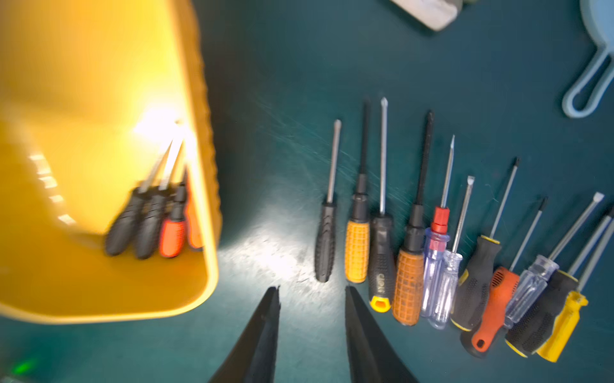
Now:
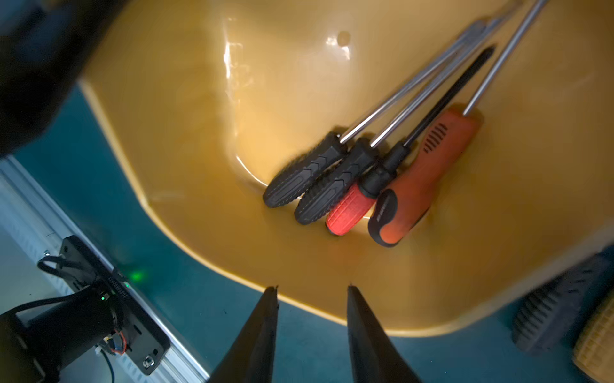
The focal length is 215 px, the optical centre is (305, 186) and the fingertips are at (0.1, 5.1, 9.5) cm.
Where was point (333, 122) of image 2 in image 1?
[134, 178]
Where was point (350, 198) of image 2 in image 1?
[166, 227]
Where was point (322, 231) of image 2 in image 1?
[158, 258]
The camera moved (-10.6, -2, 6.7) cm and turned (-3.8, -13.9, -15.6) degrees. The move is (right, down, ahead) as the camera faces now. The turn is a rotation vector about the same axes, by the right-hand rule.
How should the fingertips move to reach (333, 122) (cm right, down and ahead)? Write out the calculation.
Match in image 1: (134, 178)
Lens distortion: small
With the camera's turn undone = (134, 178) rotated by (3.8, 13.9, 15.6) degrees = (214, 132)
Parallax in x = 214 − 333 = -119 px
Pixels from centre = 214 − 305 = -91 px
Depth = (focal length × move right − pixels from centre × move ahead) ÷ parallax = (215 × (-10.6) − (-91) × 6.7) ÷ (-119) = (-2279 − (-609.7)) ÷ (-119) = -1669.3 ÷ (-119) = 14.0 cm
Right of the camera ≈ 1.9 cm
Down from the camera ≈ -3.9 cm
From the fingertips = (right, down, depth) − fingertips = (1.9, -3.9, 14.0) − (0.1, 5.1, 9.5) = (1.8, -9.0, 4.5) cm
Between the fingers? no
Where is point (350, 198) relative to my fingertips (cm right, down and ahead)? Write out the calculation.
Match in image 1: (166, 227)
Lens distortion: small
With the camera's turn undone = (166, 227) rotated by (3.8, 13.9, 15.6) degrees = (228, 181)
Parallax in x = 228 − 350 = -122 px
Pixels from centre = 228 − 305 = -77 px
Depth = (focal length × move right − pixels from centre × move ahead) ÷ parallax = (215 × (-10.6) − (-77) × 6.7) ÷ (-122) = (-2279 − (-515.9)) ÷ (-122) = -1763.1 ÷ (-122) = 14.5 cm
Right of the camera = (x − centre x) × depth ÷ focal length = (350 − 305) × 14.5 ÷ 215 = 3.0 cm
Down from the camera = (y − centre y) × depth ÷ focal length = (198 − 186) × 14.5 ÷ 215 = 0.8 cm
From the fingertips = (right, down, depth) − fingertips = (3.0, 0.8, 14.5) − (0.1, 5.1, 9.5) = (2.9, -4.3, 5.0) cm
Between the fingers? no
